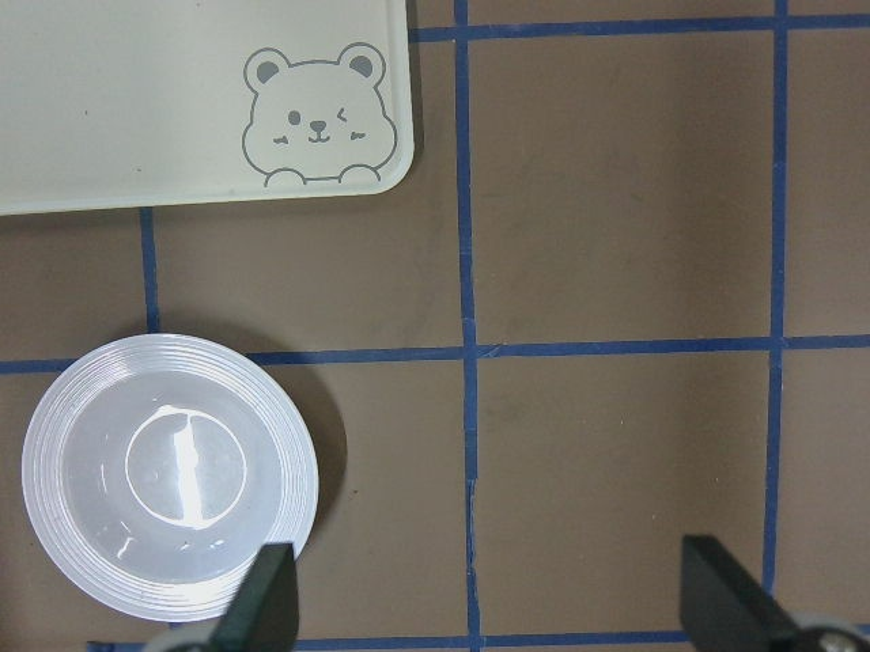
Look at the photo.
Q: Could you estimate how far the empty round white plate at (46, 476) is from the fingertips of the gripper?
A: 0.444 m.
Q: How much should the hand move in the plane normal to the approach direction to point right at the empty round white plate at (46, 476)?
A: Left: 0.308 m, then down: 0.090 m.
